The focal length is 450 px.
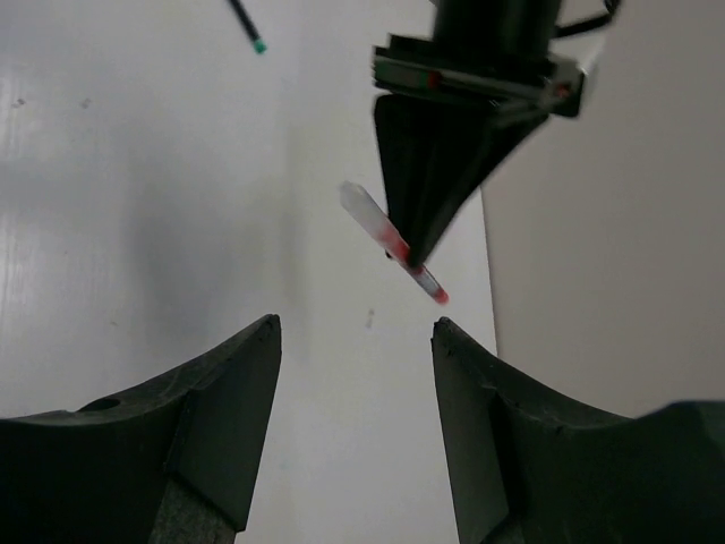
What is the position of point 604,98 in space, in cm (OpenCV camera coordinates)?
(35.2, -25.9, 66.8)

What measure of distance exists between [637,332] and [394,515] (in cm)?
40.4

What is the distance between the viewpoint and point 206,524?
86 millimetres

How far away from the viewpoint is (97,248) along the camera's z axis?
316mm

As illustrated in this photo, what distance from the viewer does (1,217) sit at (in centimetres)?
27.7

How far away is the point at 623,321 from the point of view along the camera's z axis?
2.034 ft

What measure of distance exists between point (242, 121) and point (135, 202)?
0.138 meters

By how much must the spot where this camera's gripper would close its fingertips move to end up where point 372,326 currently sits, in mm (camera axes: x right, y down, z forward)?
(5, 49, 370)

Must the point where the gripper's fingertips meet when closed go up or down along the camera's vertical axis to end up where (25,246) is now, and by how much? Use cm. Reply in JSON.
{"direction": "up", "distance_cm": 3.3}

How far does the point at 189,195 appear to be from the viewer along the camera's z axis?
374mm

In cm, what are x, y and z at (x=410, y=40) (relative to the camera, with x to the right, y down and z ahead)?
(1.7, -10.0, 19.4)

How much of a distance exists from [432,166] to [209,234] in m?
0.250

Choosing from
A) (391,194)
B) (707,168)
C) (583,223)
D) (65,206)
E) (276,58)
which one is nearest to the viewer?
(391,194)

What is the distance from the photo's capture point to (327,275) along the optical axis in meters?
0.480

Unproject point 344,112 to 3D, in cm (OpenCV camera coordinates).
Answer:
(-3.4, -19.1, 54.3)

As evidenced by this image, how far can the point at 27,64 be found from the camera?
0.987 feet

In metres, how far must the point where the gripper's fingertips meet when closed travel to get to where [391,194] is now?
0.087

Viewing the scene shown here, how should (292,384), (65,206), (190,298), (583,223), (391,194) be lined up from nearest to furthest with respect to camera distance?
(391,194)
(65,206)
(190,298)
(292,384)
(583,223)

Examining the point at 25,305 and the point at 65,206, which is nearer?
the point at 25,305

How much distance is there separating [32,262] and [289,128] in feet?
0.887

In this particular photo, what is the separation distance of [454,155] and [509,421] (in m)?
0.142

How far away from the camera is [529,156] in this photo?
2.437 ft

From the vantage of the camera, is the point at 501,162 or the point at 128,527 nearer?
the point at 128,527

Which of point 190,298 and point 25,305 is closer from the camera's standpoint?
point 25,305

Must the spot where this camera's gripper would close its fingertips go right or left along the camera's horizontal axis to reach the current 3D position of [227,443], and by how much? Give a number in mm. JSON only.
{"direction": "left", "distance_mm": 26}

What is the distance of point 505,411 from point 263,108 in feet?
1.440

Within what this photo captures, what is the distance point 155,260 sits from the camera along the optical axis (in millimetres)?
345
